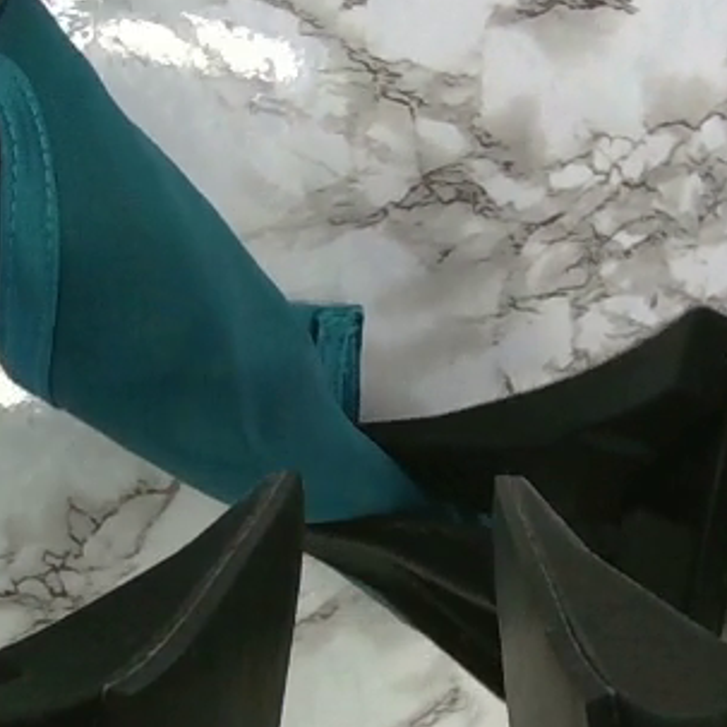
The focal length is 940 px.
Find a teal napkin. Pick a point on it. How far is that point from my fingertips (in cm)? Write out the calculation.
Where the fingertips would meet: at (395, 495), depth ≈ 14.9 cm
Teal napkin: at (32, 209), depth ≈ 15.7 cm
Forward = object depth - fingertip depth = 15.7 - 14.9 = 0.8 cm
Right of the fingertips ≈ -6.1 cm
Down from the fingertips ≈ -4.7 cm
Total distance = sqrt(forward^2 + right^2 + down^2) = sqrt(0.8^2 + (-6.1)^2 + (-4.7)^2) = 7.7 cm
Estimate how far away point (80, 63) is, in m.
0.17
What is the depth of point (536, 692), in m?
0.08
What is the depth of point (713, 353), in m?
0.19
